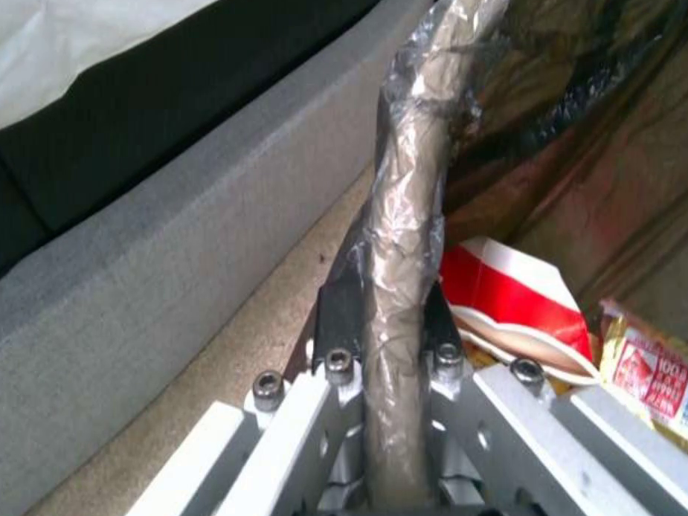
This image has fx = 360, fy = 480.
What's the camera's distance to the surface at 93,490? A rough figure will do.
Approx. 37 cm.
need distance the surface at 156,184 to the surface at 159,79
A rough figure will do.
Approx. 8 cm.
What is the depth value of the surface at 600,50? A rough figure will do.
Approx. 16 cm.
I'm wondering how far the surface at 600,50 is from the surface at 66,326. A rough figure will do.
Approx. 40 cm.
